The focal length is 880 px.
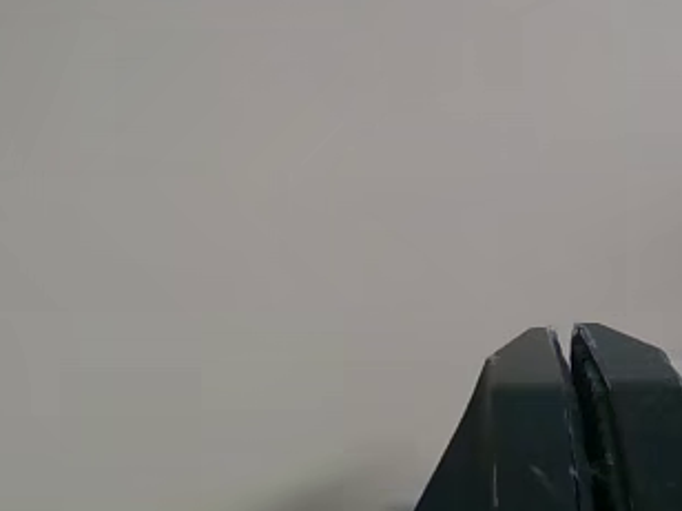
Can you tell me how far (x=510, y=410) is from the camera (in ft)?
0.250

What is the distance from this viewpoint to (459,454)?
7.4 centimetres

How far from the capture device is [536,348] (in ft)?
0.293

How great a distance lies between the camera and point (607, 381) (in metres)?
0.077

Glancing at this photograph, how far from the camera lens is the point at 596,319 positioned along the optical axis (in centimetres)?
15.6

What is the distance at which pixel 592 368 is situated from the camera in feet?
0.266
